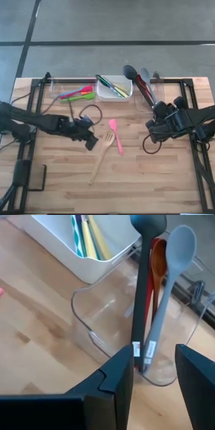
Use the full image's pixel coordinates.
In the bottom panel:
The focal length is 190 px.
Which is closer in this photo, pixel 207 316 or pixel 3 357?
pixel 3 357

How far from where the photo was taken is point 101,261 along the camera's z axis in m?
0.31

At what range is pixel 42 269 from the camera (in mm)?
372

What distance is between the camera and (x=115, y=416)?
58 millimetres

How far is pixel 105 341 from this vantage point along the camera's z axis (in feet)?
1.14

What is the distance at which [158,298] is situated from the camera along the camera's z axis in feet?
1.18

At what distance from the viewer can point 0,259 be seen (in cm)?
35.8

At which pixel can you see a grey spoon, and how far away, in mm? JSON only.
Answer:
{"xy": [170, 286], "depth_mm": 330}

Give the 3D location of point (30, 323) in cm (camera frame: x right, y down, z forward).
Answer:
(-11.9, 0.1, 32.9)

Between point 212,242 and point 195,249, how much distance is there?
2.19m

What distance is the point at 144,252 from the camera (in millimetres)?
340

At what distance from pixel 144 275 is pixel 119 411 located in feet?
0.99

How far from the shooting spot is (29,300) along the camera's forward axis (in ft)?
1.13

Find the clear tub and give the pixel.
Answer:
(105, 328)

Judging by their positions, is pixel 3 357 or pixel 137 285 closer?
pixel 3 357

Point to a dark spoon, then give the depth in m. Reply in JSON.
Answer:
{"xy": [144, 281], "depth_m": 0.336}

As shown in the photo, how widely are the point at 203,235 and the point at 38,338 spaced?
2350 mm

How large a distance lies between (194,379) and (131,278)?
1.198 ft

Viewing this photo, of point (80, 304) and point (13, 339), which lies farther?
point (80, 304)

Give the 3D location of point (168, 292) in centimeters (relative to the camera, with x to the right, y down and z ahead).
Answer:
(10.6, -5.2, 32.9)
